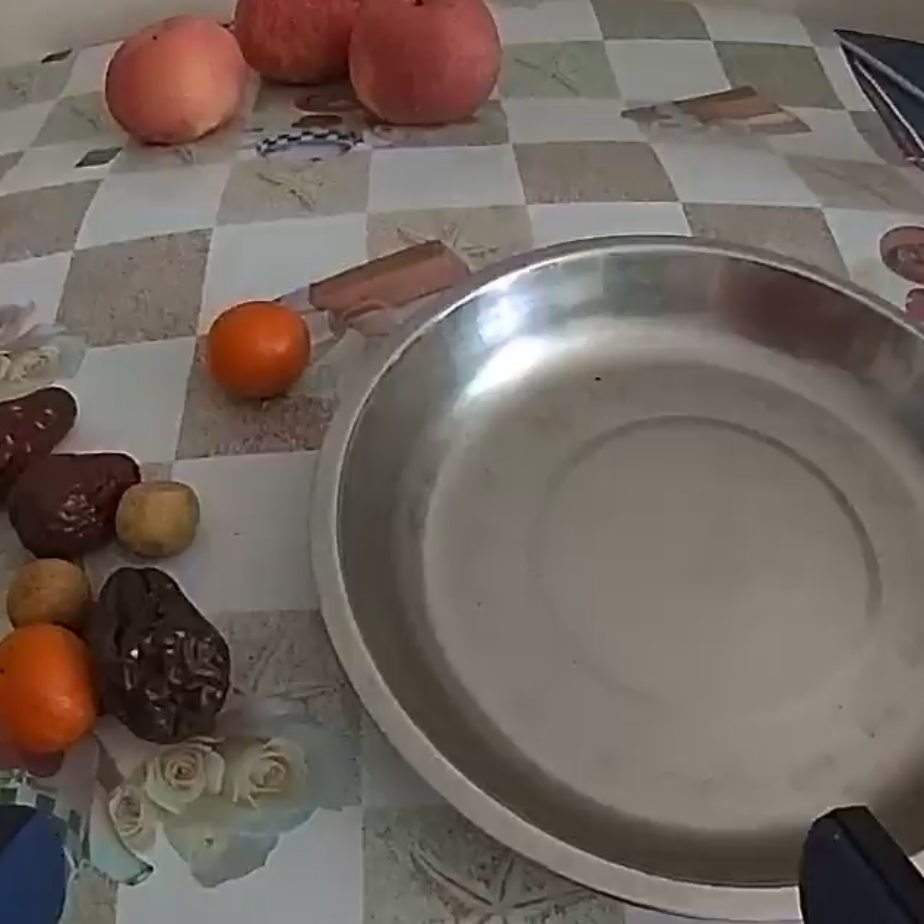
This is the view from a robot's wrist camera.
Prompt: If the image were mistakenly rotated 180 degrees, which side of centre would the steel bowl seen at (686, 554) land on, right or left?
Response: Left.

Prompt: If the steel bowl seen at (686, 554) and the dark wrinkled fruit seen at (157, 654) were each packed in a box cut exactly to size, which box would the steel bowl seen at (686, 554) go into, the smaller box or the bigger box?
Response: The bigger box.

Prompt: If the steel bowl seen at (686, 554) were tagged 'small' and the orange seen at (35, 687) tagged 'large', would the tags be wrong?
Response: Yes.

